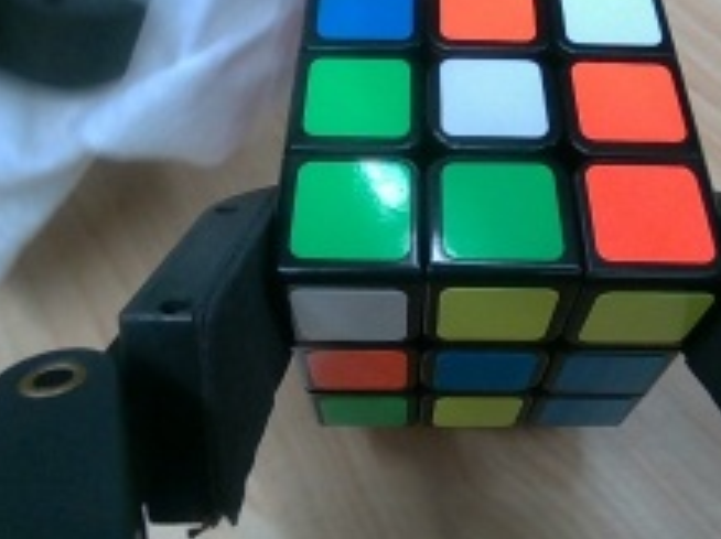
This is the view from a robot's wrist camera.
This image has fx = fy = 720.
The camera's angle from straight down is 29°.
